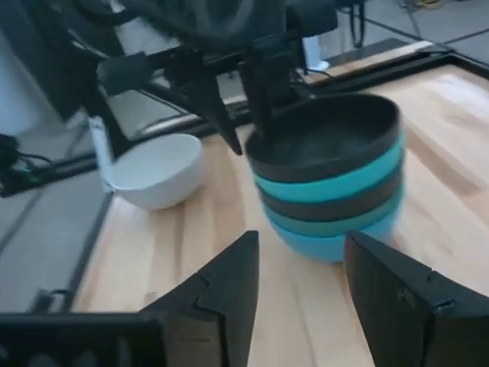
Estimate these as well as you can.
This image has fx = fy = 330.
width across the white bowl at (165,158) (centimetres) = 13.9
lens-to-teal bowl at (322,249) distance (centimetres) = 30.6
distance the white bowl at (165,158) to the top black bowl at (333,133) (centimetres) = 34.2
